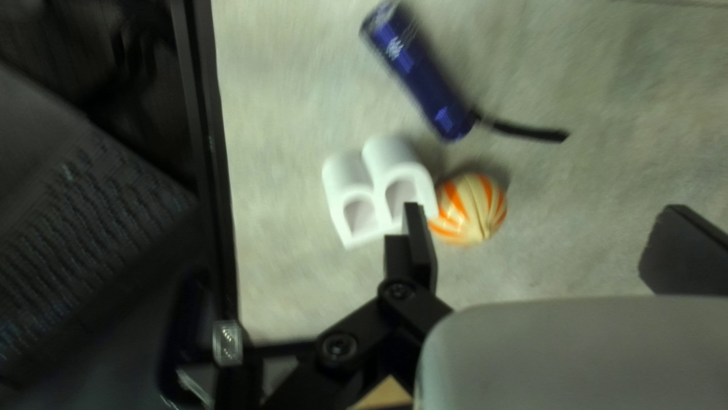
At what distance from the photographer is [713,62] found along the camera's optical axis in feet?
0.915

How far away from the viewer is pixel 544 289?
403 mm

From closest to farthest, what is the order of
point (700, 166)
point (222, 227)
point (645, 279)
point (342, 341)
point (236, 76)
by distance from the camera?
point (342, 341) → point (645, 279) → point (236, 76) → point (222, 227) → point (700, 166)

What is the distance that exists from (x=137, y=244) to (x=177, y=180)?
99 mm

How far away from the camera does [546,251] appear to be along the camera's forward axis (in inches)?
14.45

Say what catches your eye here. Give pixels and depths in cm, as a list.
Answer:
- striped ball (470, 208): 26.0 cm

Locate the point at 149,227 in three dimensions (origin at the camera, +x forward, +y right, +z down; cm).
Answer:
(45.4, -24.0, 2.3)

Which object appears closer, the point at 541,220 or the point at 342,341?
the point at 342,341

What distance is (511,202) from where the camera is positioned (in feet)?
1.053

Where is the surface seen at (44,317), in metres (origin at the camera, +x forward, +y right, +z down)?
(0.505, -0.398, 0.138)

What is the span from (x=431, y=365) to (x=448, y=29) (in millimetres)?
206

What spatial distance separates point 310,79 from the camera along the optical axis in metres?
0.230

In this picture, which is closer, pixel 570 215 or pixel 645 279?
pixel 645 279

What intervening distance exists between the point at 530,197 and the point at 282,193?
0.632ft

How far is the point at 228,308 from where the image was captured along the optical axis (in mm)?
335

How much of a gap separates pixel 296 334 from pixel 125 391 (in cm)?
55.1

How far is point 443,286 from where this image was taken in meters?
0.367

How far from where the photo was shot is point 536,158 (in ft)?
0.978
